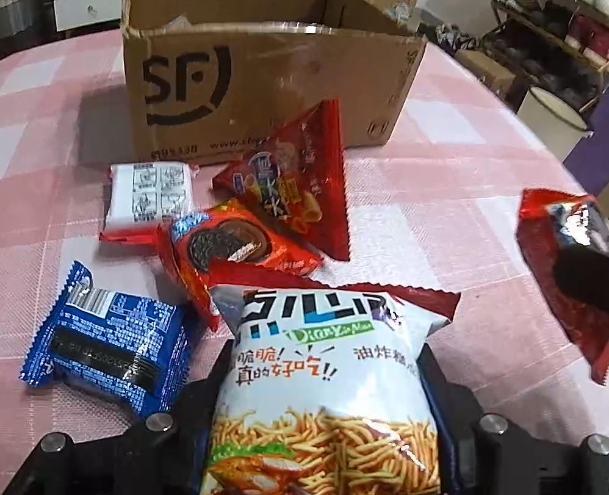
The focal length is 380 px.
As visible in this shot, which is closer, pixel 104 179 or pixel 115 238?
pixel 115 238

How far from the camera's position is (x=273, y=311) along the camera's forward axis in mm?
106

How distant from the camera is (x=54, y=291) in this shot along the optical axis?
19.9 centimetres

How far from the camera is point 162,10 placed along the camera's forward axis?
0.302 meters

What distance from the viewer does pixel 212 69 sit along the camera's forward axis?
217 millimetres

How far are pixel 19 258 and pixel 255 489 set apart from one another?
0.238 meters

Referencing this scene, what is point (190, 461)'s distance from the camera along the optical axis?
72 millimetres

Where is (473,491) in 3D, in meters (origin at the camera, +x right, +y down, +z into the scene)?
(0.035, 0.052, 0.062)

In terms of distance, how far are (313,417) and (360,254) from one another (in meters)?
0.187

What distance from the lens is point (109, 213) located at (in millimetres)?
215

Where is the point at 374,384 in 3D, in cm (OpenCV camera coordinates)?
(1.6, 3.2, 8.4)

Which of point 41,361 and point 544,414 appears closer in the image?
point 41,361

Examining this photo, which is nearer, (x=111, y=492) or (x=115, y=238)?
(x=111, y=492)

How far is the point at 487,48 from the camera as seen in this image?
184.9 cm

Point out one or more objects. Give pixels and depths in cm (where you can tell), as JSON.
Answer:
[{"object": "open brown cardboard box", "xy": [271, 77]}, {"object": "glossy blue pack", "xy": [112, 340], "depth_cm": 16.4}, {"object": "shoe rack", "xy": [575, 5], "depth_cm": 128.0}, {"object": "white-faced pack", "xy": [149, 196], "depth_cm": 22.7}, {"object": "red cookie pack", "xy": [228, 249]}, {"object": "white noodle bag", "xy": [326, 420], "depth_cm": 7.7}]

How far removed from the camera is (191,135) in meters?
0.252

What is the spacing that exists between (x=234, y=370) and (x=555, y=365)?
24.2cm
